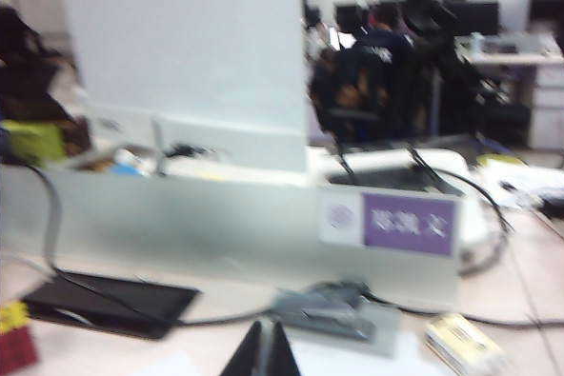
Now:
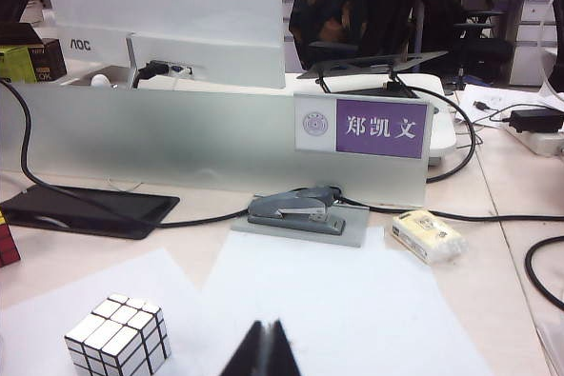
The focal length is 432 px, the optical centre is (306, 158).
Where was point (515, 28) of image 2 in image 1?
[531, 91]
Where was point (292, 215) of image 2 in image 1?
[319, 318]
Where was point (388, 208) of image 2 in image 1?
[418, 310]
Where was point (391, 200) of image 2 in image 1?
[420, 298]
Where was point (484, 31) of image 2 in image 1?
[501, 97]
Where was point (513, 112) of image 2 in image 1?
[543, 199]
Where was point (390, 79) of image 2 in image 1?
[413, 161]
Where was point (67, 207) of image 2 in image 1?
[86, 301]
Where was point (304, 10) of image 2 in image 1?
[323, 79]
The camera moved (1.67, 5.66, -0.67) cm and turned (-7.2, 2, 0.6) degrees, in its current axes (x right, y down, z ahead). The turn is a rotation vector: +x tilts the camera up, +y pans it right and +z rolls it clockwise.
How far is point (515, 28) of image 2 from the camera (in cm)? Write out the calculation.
Match in image 1: (531, 91)
Lens distortion: small
Corrected for the turn = (531, 91) rotated by (7.2, -2, -0.6) degrees = (517, 33)
Disparity in y = 33 - 28 = 5 px, too small to triangulate
Estimated depth ≈ 351.5 cm
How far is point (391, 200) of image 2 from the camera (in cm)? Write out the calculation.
Match in image 1: (420, 298)
Lens distortion: small
Corrected for the turn = (420, 298) rotated by (7.2, -2, -0.6) degrees = (402, 238)
Disparity in y = 238 - 200 = 38 px
Pixels from centre = 238 - 158 = 80 px
Depth = (focal length * move down - pixels from centre * move ahead) / disparity = (432 * 5.66 - 80 * (-0.67)) / 38 = (2445.12 - (-53.6)) / 38 = 2498.72 / 38 = 65.8 cm
